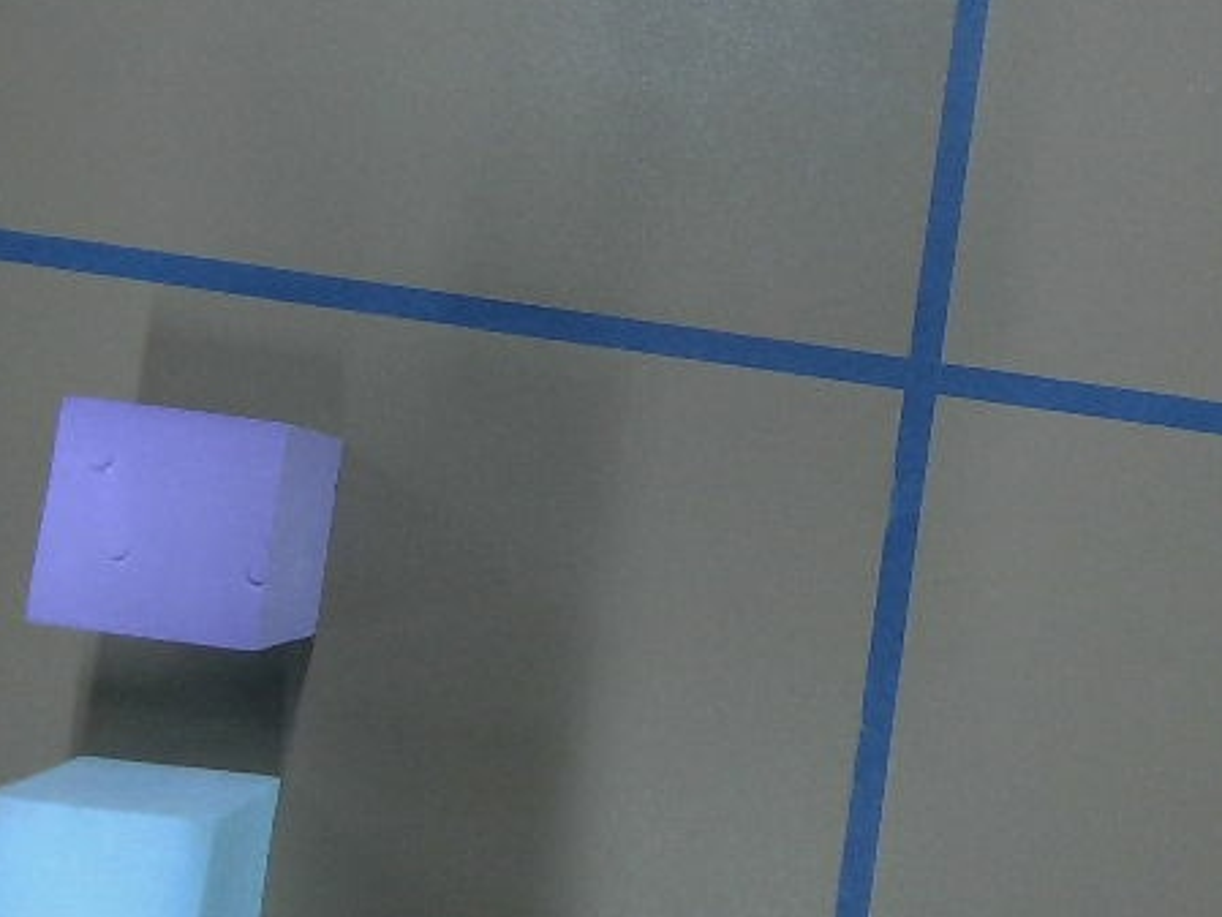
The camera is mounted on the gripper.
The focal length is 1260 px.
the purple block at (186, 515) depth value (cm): 33.1
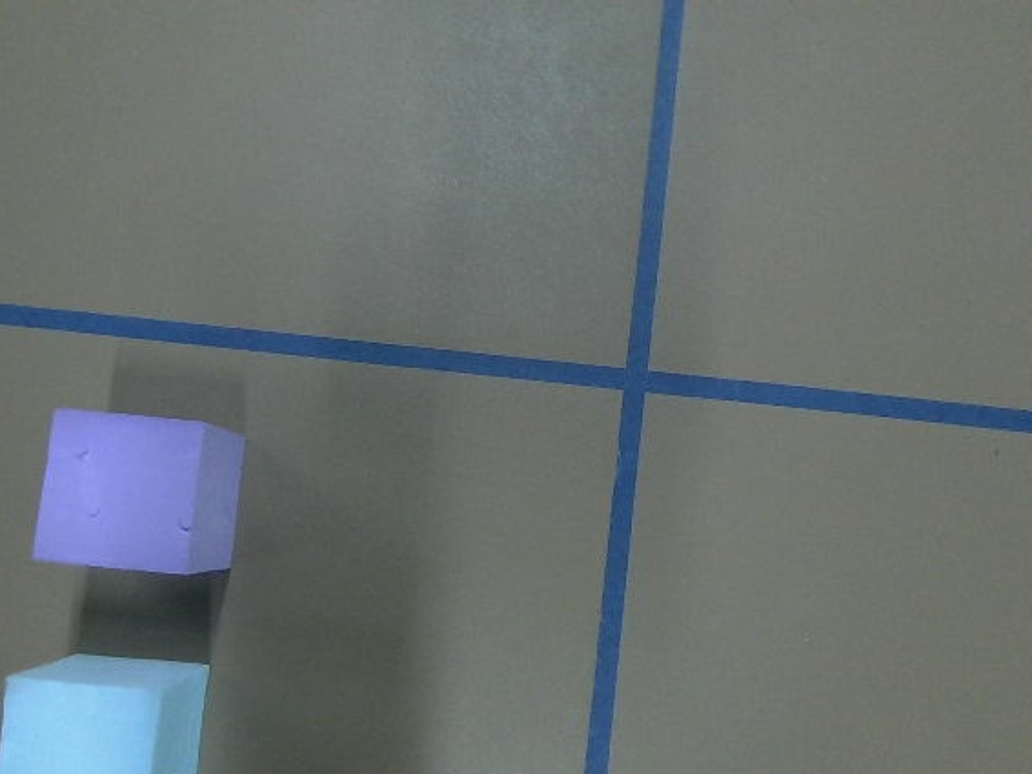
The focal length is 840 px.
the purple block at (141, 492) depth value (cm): 32.8
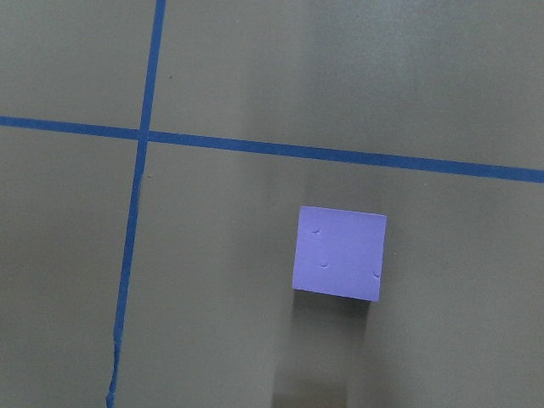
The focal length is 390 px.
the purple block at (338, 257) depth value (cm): 27.8
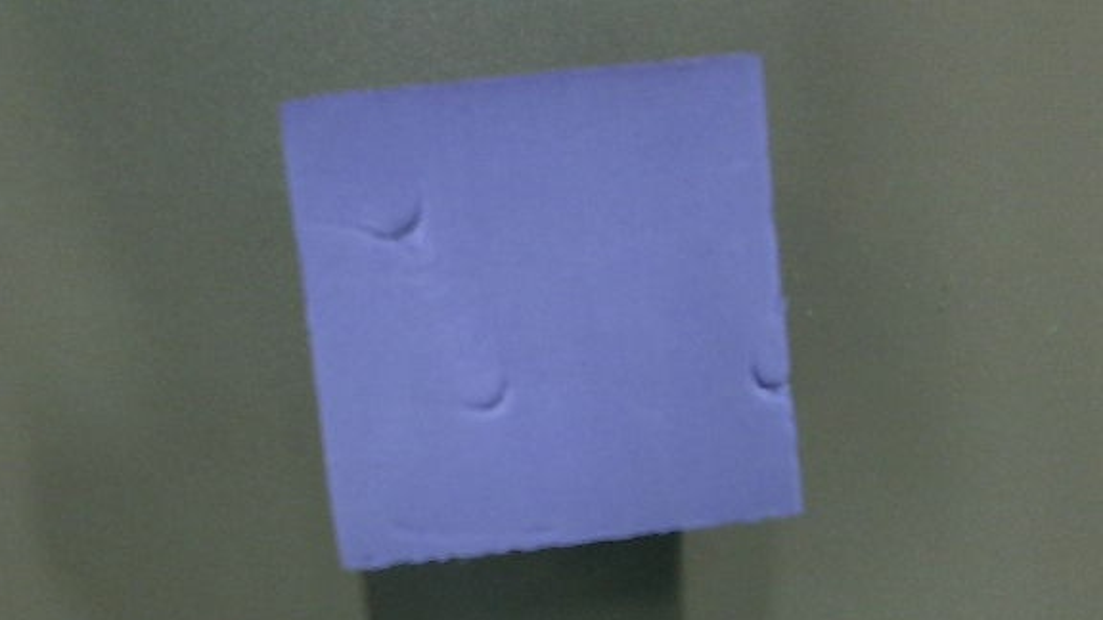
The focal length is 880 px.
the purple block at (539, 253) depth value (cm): 11.2
